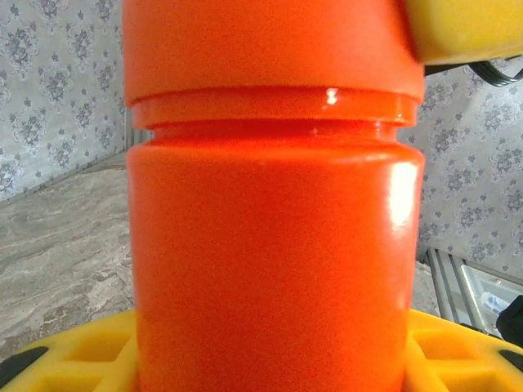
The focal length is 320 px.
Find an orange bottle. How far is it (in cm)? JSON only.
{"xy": [274, 184], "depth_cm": 4.4}
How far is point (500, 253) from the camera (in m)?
0.66
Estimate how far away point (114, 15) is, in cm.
61.6
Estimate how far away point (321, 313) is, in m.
0.05
